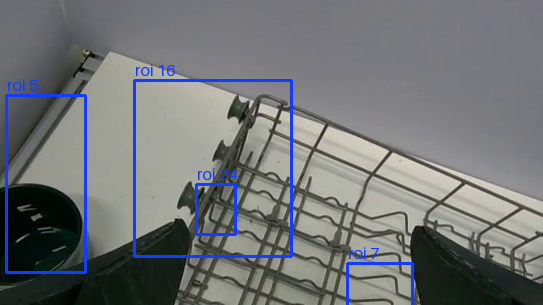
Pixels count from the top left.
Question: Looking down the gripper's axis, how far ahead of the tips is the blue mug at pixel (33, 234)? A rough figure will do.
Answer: Around 123 millimeters

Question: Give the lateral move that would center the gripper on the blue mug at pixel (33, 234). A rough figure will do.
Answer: Left by 272 millimeters

